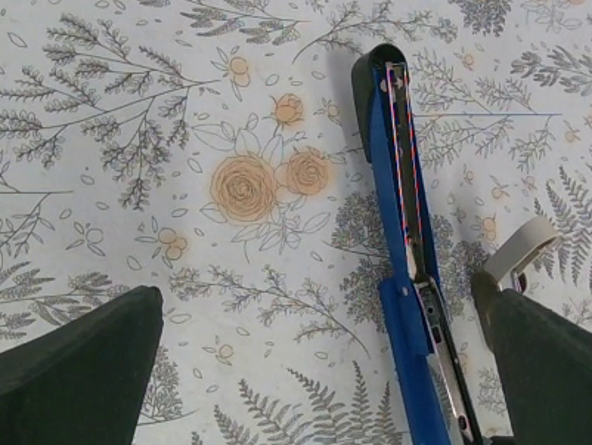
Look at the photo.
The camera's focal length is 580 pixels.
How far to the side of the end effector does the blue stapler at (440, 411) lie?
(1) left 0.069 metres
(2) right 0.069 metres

2

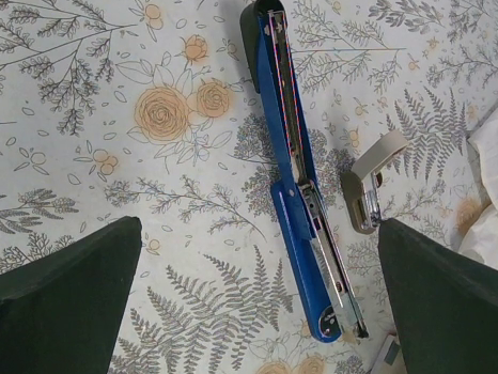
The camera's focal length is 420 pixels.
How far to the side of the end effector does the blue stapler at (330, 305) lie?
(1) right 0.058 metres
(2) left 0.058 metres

1

